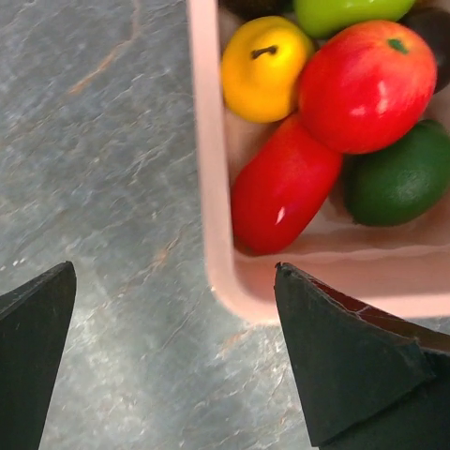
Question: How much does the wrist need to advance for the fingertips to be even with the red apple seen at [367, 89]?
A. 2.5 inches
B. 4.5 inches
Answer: B

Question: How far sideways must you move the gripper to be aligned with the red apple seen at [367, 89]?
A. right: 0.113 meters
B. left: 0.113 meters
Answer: A

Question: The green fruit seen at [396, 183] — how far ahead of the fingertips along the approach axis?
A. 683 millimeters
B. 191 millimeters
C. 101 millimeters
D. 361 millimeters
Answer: C

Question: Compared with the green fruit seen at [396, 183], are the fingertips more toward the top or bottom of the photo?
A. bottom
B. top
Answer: A

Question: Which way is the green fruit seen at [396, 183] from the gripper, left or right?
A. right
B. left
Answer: A

